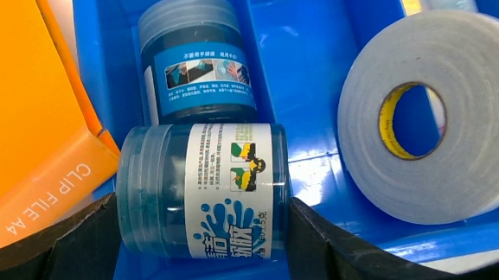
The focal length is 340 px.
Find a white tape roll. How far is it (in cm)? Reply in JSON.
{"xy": [464, 67], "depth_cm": 15.2}
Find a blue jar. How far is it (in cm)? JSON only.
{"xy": [201, 184], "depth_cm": 12.8}
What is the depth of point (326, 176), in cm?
22.9
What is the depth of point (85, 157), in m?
0.141
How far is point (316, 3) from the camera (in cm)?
24.9
